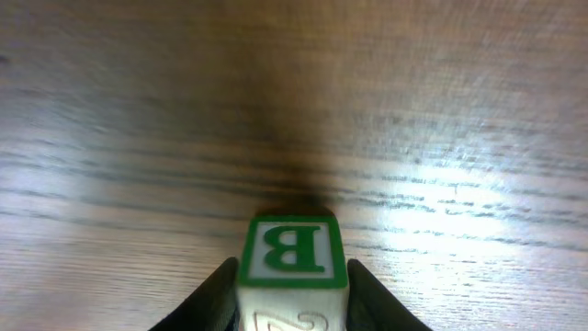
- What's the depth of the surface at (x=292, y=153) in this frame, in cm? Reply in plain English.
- Relative to the camera, the surface at (x=292, y=153) sits at a depth of 9.5 centimetres.
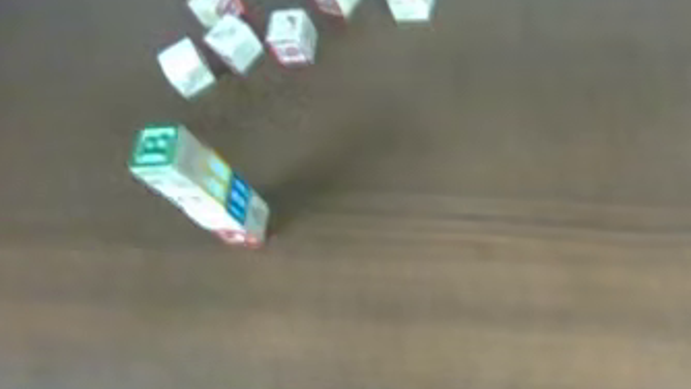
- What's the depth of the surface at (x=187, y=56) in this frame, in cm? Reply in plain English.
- Relative to the camera, the surface at (x=187, y=56) sits at a depth of 58.7 centimetres.
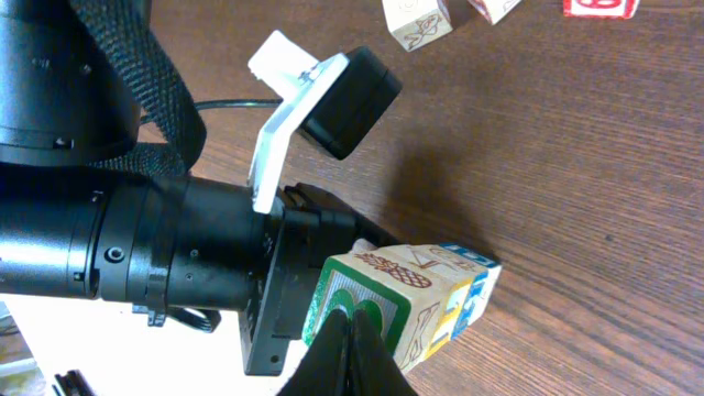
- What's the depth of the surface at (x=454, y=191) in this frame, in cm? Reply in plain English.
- Relative to the camera, the surface at (x=454, y=191) sits at a depth of 21.0 centimetres.
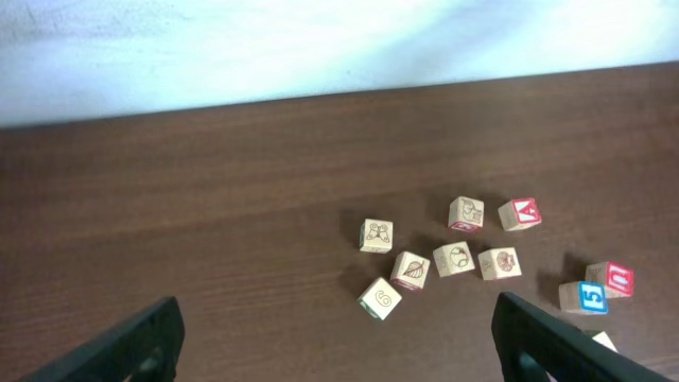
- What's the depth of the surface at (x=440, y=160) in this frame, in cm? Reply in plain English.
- Relative to the camera, the surface at (x=440, y=160) sits at a depth of 44.7 centimetres.
